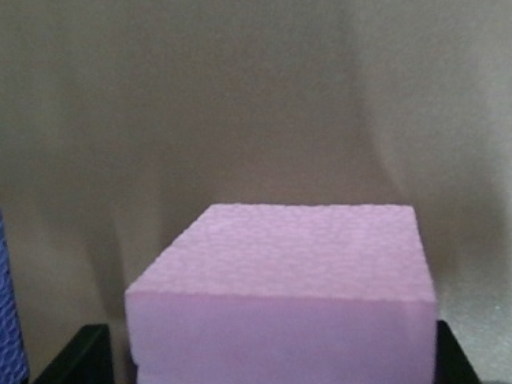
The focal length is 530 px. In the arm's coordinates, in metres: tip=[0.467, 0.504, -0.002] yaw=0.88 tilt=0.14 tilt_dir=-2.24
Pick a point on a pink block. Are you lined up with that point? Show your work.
Pink block: at (281, 324)
Where the gripper would land: (266, 331)
Offset right in the image ≈ 0.015 m
Offset up in the image ≈ 0.031 m
Image right, in the arm's axes = (cos(yaw), sin(yaw)) = (cos(0.88), sin(0.88)) = (0.637, 0.771)
Image up, in the arm's axes = (-sin(yaw), cos(yaw)) = (-0.771, 0.637)
Move = offset right * image right + offset up * image up = 0.015 * (0.637, 0.771) + 0.031 * (-0.771, 0.637) = (-0.014, 0.031) m
Target = tip + move = (0.467, 0.504) + (-0.014, 0.031) = (0.453, 0.535) m
Distance to move = sqrt((-0.014)^2 + 0.031^2) = 0.034 m
Lined up (within 0.02 m)? 0.034 >= 0.02, so no
